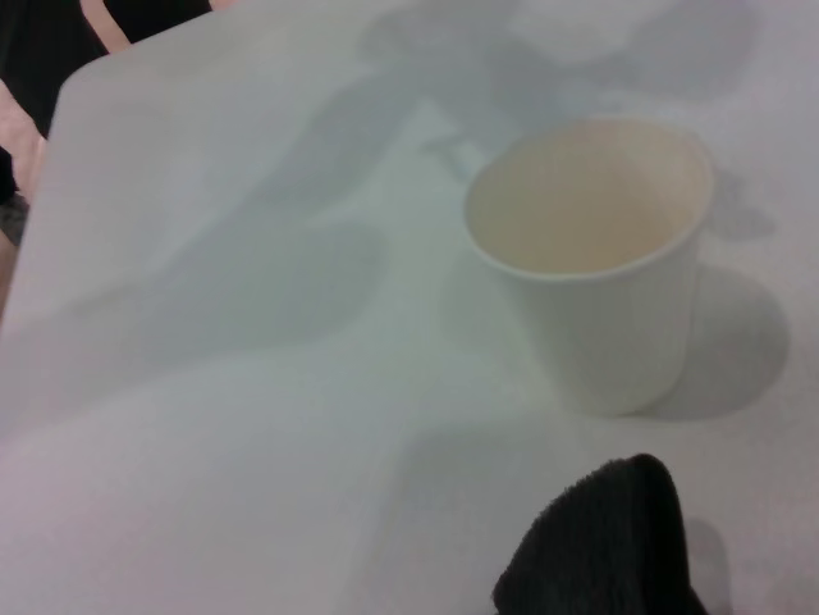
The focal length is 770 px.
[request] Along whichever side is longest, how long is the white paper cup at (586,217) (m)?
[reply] 0.101 meters
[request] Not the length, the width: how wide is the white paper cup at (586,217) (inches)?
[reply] 2.7 inches
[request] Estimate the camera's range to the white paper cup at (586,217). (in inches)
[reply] 10.6 inches
